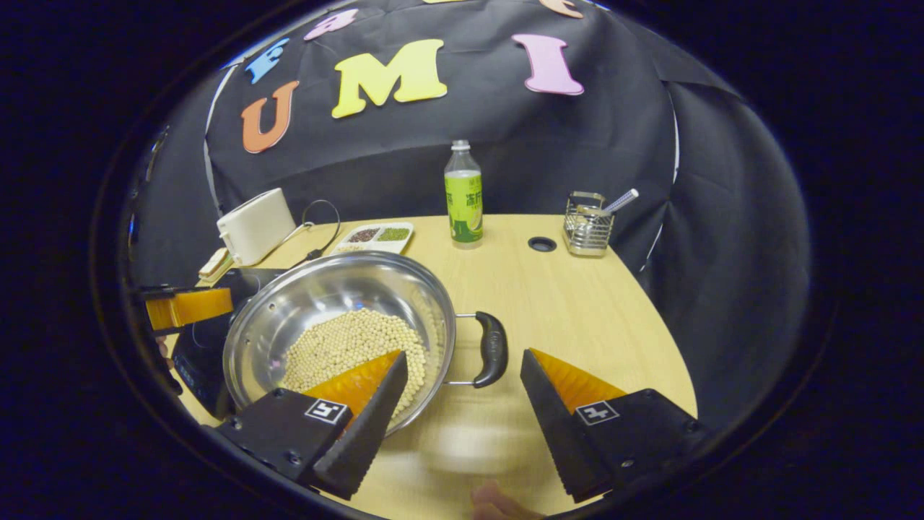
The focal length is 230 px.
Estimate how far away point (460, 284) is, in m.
0.34
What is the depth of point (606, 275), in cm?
33.9
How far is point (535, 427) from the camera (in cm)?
15.6
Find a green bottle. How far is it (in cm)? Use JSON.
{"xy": [463, 172], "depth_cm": 34.5}
